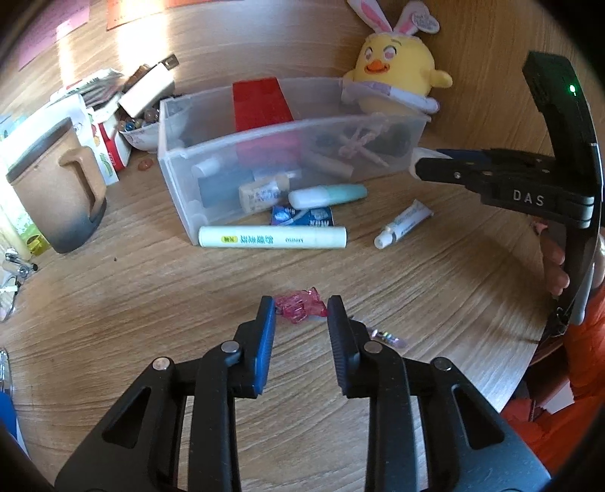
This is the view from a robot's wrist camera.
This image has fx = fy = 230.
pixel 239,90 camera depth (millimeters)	212
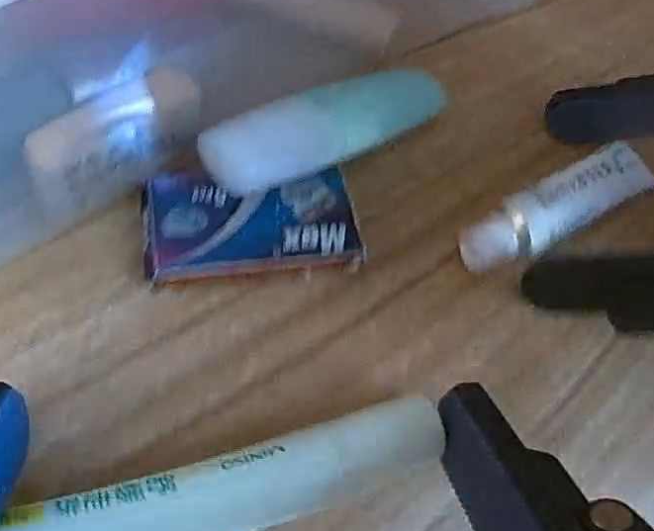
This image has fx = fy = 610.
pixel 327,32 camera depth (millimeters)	142
